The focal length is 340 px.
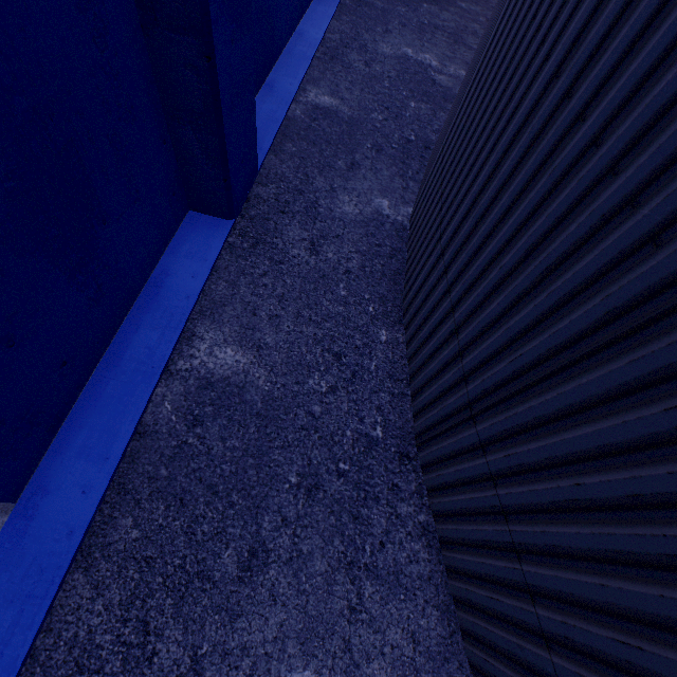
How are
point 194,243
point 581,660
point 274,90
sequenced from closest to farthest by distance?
point 581,660 < point 194,243 < point 274,90

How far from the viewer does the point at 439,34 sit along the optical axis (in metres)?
7.46

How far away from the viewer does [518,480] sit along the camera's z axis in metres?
1.78

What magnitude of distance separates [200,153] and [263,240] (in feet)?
3.32

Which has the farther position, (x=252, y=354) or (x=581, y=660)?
(x=252, y=354)

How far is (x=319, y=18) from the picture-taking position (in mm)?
6707

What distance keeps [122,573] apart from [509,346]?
2.85 m

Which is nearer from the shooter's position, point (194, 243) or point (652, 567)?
point (652, 567)

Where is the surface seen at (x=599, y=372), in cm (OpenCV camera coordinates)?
(102, 13, 133)

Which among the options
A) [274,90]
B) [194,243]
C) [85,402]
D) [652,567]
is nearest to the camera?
[652,567]

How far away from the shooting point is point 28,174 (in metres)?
1.82

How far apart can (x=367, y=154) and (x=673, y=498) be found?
502 cm

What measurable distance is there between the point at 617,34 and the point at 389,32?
7698mm

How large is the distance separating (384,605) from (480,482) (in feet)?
3.91

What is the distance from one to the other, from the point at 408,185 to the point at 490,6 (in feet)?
27.4

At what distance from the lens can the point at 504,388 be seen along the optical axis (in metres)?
1.87

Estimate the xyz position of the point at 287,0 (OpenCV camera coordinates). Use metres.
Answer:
(-0.82, -5.39, 5.40)

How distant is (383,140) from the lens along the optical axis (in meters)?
5.16

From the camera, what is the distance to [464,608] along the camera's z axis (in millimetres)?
2352

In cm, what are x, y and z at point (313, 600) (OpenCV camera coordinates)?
(-17, 183, 236)

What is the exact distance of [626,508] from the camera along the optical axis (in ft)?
4.09

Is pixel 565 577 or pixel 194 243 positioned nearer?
pixel 565 577

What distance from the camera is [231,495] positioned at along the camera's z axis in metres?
2.58
